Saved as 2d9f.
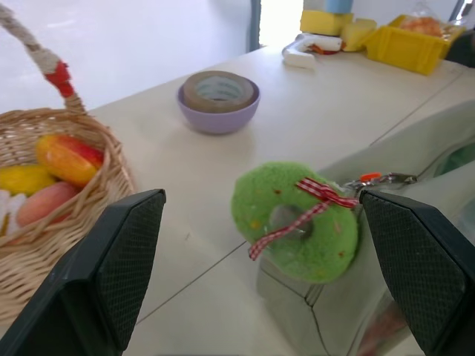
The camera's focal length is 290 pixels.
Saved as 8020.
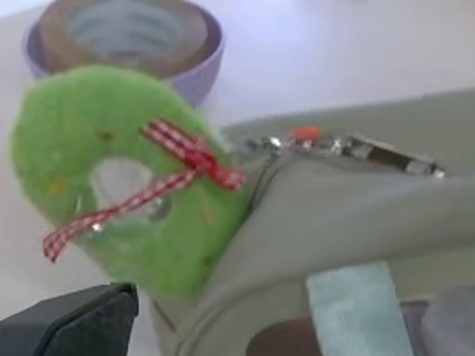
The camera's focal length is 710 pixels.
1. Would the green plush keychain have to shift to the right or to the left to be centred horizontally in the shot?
right
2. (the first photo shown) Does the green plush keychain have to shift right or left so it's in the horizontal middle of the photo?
left
